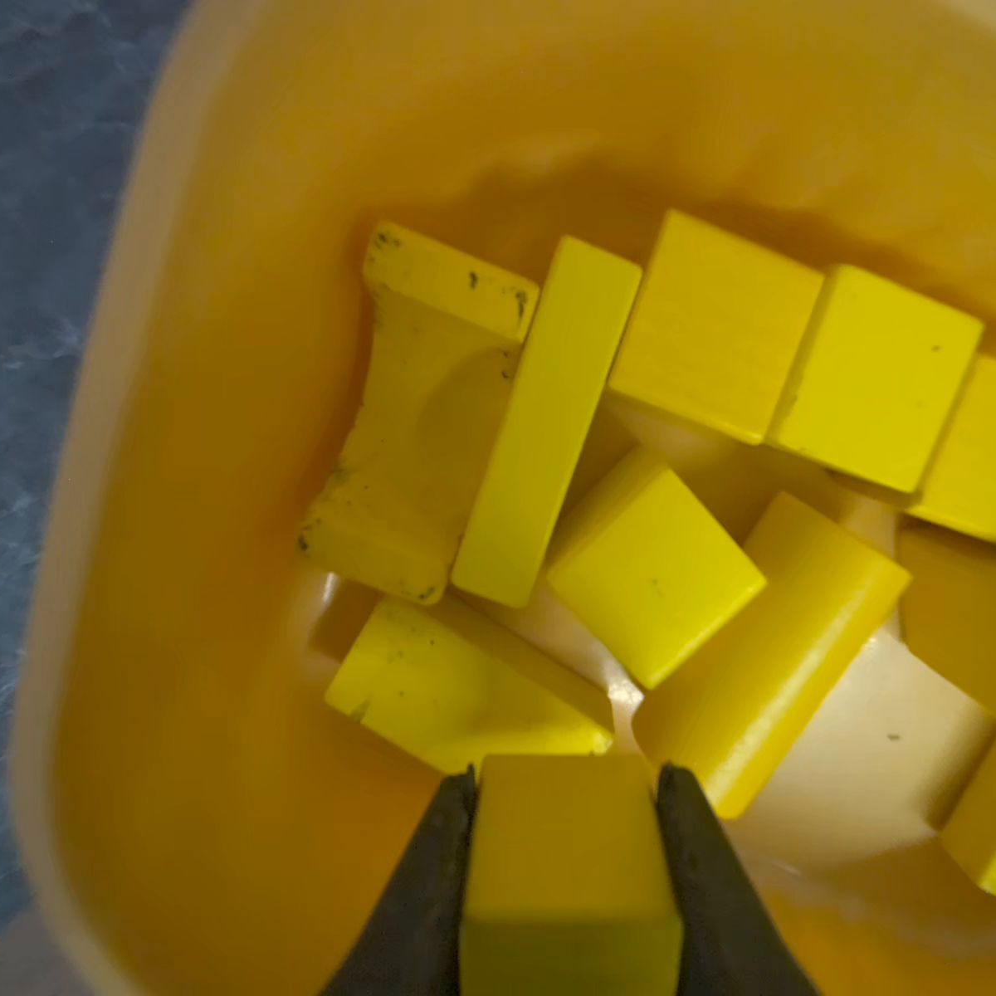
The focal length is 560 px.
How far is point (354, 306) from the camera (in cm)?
10.2
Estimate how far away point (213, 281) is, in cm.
6.9
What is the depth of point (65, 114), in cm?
11.6
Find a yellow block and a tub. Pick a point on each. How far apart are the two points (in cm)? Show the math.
Yellow block: at (565, 864), depth ~ 7.2 cm
Tub: at (162, 449), depth ~ 7.2 cm
Offset in the image plane ~ 7.2 cm
Depth offset = 7.2 - 7.2 = 0.0 cm
Total distance = sqrt(offset in the image plane**2 + depth offset**2) = sqrt(7.2**2 + 0.0**2) = 7.2 cm
